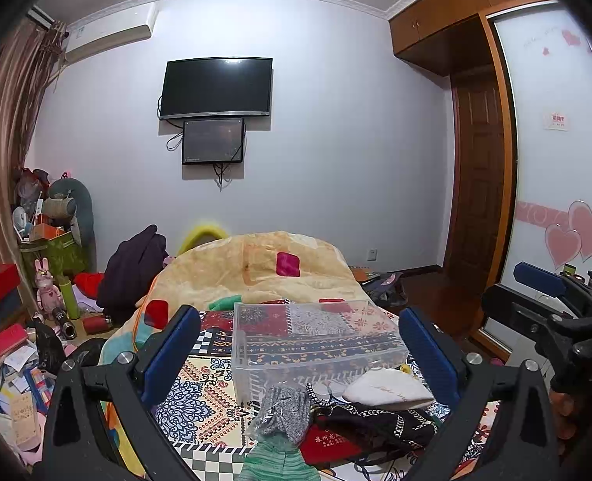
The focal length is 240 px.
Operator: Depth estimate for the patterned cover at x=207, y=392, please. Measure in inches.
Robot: 10.4 in.
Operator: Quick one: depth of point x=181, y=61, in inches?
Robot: 43.3 in.
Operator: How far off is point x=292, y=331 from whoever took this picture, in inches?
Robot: 16.5 in.
